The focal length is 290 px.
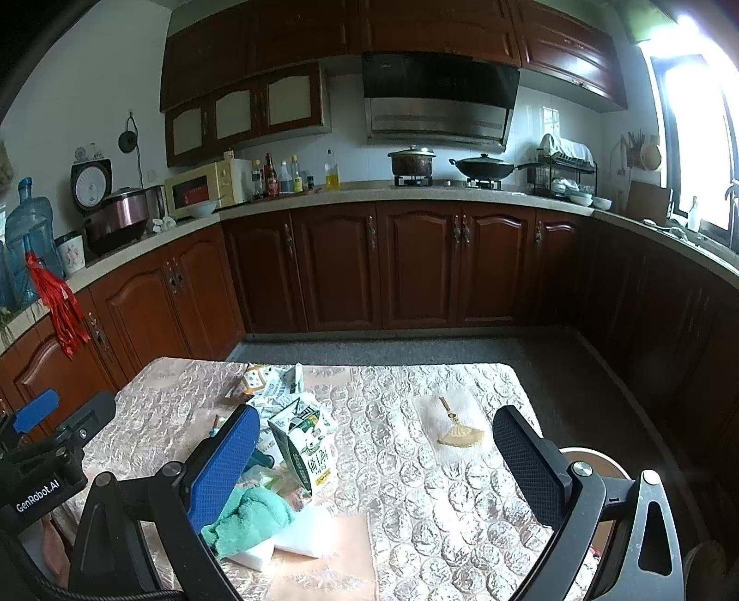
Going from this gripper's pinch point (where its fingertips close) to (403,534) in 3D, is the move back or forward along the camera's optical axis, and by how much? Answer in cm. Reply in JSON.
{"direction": "forward", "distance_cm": 12.4}

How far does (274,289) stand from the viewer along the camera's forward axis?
4.694 ft

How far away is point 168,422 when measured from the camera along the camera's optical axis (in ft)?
1.308

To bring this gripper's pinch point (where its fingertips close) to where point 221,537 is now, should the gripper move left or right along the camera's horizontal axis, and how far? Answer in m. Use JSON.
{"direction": "left", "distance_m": 0.130}

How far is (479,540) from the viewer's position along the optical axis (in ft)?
0.755

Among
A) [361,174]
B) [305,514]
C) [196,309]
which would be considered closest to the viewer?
[305,514]

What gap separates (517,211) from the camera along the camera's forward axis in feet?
3.902

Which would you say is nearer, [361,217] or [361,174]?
[361,217]

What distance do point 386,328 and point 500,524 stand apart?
4.293ft

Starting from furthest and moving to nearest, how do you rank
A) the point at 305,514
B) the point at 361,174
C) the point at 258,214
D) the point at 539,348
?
the point at 361,174 → the point at 539,348 → the point at 258,214 → the point at 305,514

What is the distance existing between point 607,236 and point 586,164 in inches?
27.47

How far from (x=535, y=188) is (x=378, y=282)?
4.290 feet

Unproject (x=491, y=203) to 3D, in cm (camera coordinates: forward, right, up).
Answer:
(118.1, 56.4, 59.4)

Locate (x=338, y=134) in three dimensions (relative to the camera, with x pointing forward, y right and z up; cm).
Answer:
(148.2, -20.9, 121.7)

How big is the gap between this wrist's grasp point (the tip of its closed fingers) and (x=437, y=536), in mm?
231

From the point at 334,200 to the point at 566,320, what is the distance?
1502 millimetres

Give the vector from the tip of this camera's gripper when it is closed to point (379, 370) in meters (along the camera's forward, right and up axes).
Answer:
(0.392, 0.013, -0.039)

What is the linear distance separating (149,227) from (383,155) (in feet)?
4.496

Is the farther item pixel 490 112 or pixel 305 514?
pixel 490 112

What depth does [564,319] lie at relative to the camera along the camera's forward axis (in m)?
1.477

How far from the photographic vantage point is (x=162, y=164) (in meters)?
1.237

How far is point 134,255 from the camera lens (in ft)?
2.270

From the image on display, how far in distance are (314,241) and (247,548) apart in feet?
4.230

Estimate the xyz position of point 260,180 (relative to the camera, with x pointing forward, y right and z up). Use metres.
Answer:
(1.404, -0.646, 0.855)

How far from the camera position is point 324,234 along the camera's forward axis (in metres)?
1.286

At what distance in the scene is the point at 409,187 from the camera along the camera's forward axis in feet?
3.977
